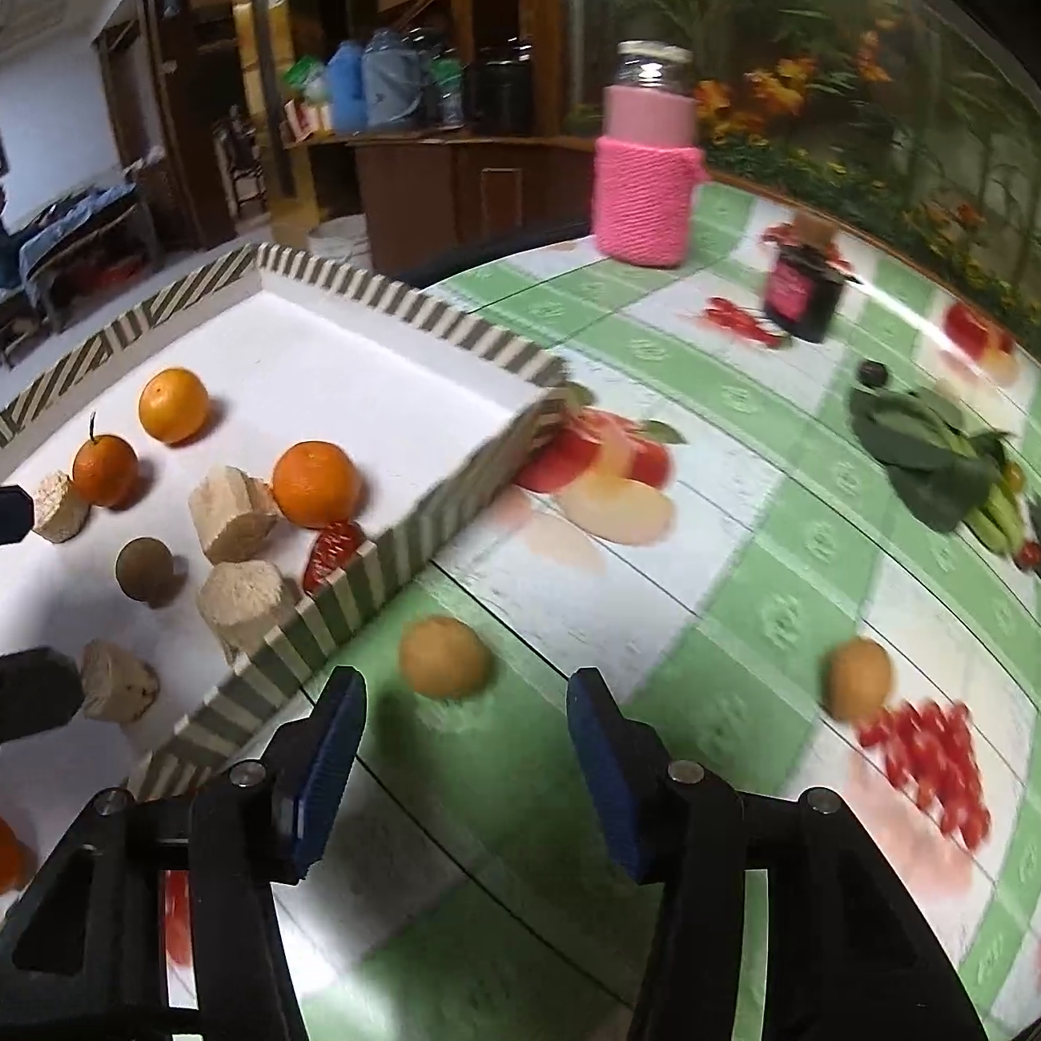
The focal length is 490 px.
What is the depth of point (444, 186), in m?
1.071
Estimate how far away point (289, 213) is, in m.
1.683
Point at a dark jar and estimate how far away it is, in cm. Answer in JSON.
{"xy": [805, 287], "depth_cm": 23.5}
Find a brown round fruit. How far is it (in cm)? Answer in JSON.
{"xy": [445, 659], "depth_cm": 12.8}
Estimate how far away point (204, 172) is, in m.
2.294
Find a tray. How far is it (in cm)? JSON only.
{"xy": [303, 345], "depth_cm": 23.2}
